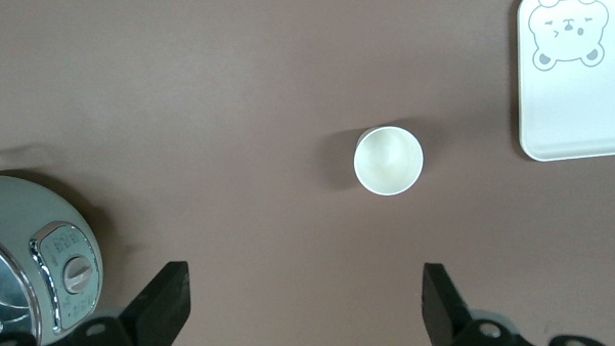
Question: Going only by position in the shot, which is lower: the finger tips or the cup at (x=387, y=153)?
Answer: The finger tips

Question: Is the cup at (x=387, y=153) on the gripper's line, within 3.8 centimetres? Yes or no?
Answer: No

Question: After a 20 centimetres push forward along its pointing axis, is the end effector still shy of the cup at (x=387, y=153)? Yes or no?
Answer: Yes

